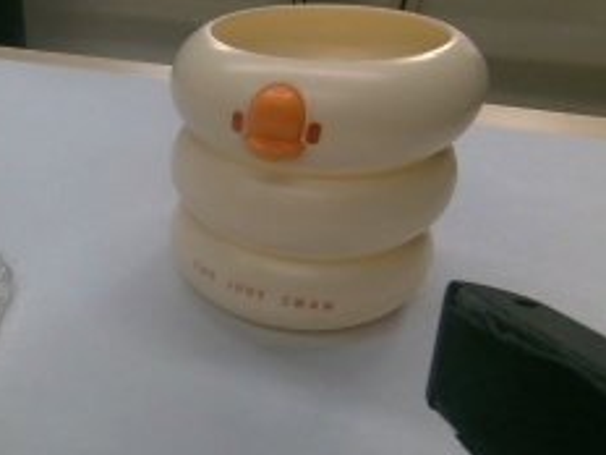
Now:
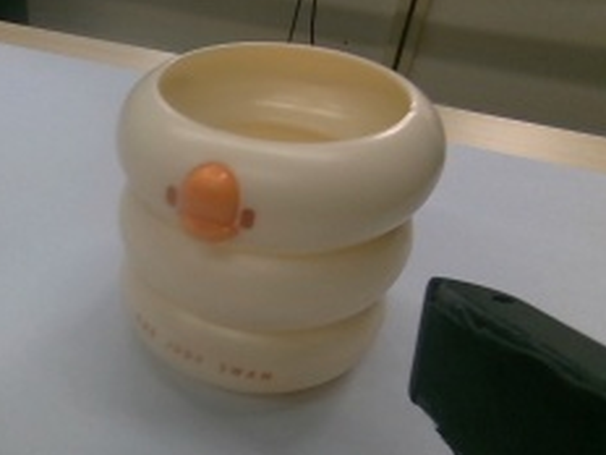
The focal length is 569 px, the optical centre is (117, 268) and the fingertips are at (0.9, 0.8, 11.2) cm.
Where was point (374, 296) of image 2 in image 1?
[424, 226]
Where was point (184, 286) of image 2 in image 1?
[245, 219]
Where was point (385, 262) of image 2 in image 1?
[433, 190]
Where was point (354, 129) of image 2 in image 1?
[401, 54]
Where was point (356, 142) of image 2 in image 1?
[407, 61]
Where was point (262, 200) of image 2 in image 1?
[327, 114]
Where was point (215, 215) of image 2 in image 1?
[282, 132]
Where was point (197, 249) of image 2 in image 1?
[256, 180]
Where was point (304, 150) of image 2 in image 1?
[359, 69]
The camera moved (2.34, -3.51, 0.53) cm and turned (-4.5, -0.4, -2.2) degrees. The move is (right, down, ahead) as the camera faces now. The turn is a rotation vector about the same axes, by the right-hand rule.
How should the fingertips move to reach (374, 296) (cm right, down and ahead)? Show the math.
Match in image 1: (424, 226)
Lens distortion: small
With the camera's turn undone = (424, 226) rotated by (4.5, 0.4, 2.2) degrees = (434, 193)
Parallax in y = 193 - 296 = -103 px
Pixels from centre = 193 - 268 = -75 px
Depth = (focal length * move down - pixels from centre * move ahead) / parallax = (569 * (-3.51) - (-75) * 0.53) / (-103) = (-1997.19 - (-39.75)) / (-103) = -1957.44 / (-103) = 19.0 cm
Right of the camera = (x - centre x) * depth / focal length = (374 - 117) * 19.0 / 569 = 8.6 cm
Down from the camera = (y - centre y) * depth / focal length = (296 - 268) * 19.0 / 569 = 0.9 cm
From the fingertips = (right, down, depth) - fingertips = (8.6, 0.9, 19.0) - (0.9, 0.8, 11.2) = (7.7, 0.1, 7.8) cm
Between the fingers? no
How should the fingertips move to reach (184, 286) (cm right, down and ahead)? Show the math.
Match in image 1: (245, 219)
Lens distortion: small
With the camera's turn undone = (245, 219) rotated by (4.5, 0.4, 2.2) degrees = (253, 179)
Parallax in y = 179 - 286 = -107 px
Pixels from centre = 179 - 268 = -89 px
Depth = (focal length * move down - pixels from centre * move ahead) / parallax = (569 * (-3.51) - (-89) * 0.53) / (-107) = (-1997.19 - (-47.17)) / (-107) = -1950.02 / (-107) = 18.2 cm
Right of the camera = (x - centre x) * depth / focal length = (184 - 117) * 18.2 / 569 = 2.1 cm
Down from the camera = (y - centre y) * depth / focal length = (286 - 268) * 18.2 / 569 = 0.6 cm
From the fingertips = (right, down, depth) - fingertips = (2.1, 0.6, 18.2) - (0.9, 0.8, 11.2) = (1.2, -0.2, 7.0) cm
Between the fingers? no
